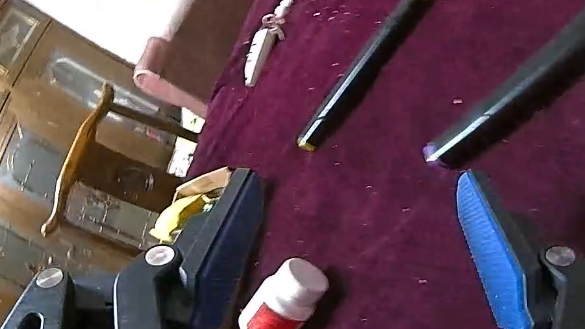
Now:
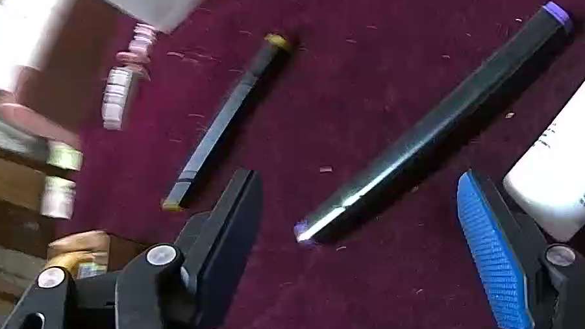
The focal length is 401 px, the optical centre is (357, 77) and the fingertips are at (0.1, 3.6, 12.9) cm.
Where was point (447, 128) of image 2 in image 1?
[561, 61]
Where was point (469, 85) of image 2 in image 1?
[581, 22]
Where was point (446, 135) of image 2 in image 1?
[562, 66]
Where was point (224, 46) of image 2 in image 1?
[364, 2]
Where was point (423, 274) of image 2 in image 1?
[539, 194]
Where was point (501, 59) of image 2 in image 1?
out of view
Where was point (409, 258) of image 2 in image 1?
[528, 177]
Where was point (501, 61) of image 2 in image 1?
out of view
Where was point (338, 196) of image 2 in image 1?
[462, 122]
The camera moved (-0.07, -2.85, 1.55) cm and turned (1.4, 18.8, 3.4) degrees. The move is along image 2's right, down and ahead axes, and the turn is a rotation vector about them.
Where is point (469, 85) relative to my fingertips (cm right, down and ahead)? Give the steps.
Match in image 1: (581, 22)
Lens distortion: too large to triangulate
Depth by eye ≈ 14.6 cm
Right of the camera = (x − centre x) × depth / focal length = (469 − 357) × 14.6 / 401 = 4.1 cm
Down from the camera = (y − centre y) × depth / focal length = (85 − 77) × 14.6 / 401 = 0.3 cm
From the fingertips = (right, down, depth) − fingertips = (4.1, 0.3, 14.6) − (0.1, 3.6, 12.9) = (4.0, -3.3, 1.7) cm
Between the fingers? no
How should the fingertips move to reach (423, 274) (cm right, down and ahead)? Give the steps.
Match in image 1: (539, 194)
Lens distortion: too large to triangulate
Depth by eye ≈ 13.7 cm
Right of the camera ≈ 2.5 cm
Down from the camera ≈ 7.5 cm
From the fingertips = (right, down, depth) − fingertips = (2.5, 7.5, 13.7) − (0.1, 3.6, 12.9) = (2.4, 3.9, 0.8) cm
Between the fingers? no
